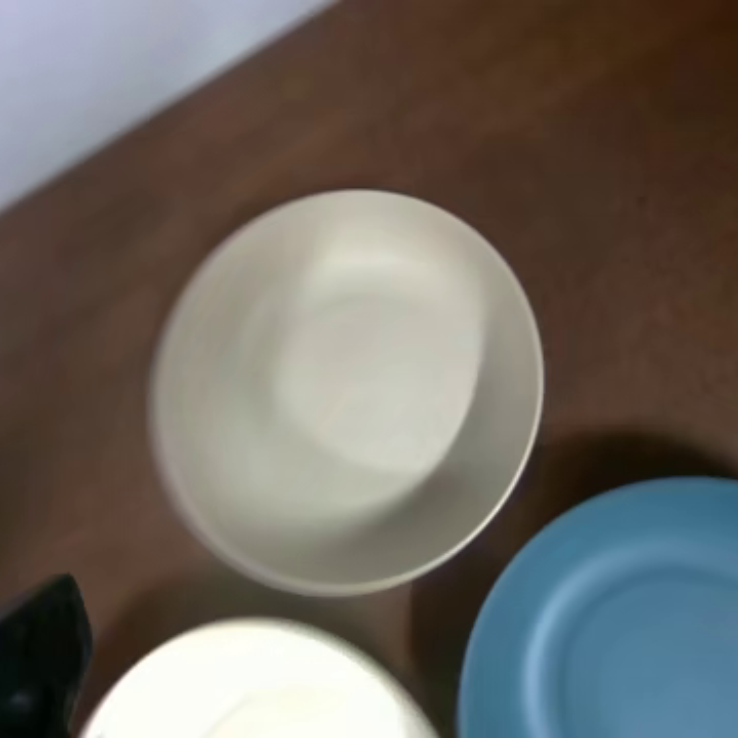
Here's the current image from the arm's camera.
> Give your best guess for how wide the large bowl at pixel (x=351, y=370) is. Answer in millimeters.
200 mm or so.
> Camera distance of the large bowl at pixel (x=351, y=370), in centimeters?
Its depth is about 38.7 cm.
